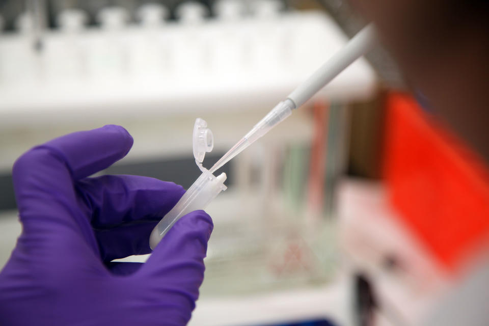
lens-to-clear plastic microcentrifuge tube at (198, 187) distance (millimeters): 306
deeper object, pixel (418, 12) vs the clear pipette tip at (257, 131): clear pipette tip at (257, 131)
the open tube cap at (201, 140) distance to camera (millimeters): 305
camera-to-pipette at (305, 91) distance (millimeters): 294
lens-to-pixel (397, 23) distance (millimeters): 181
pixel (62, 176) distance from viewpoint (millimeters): 284
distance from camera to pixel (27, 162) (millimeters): 281
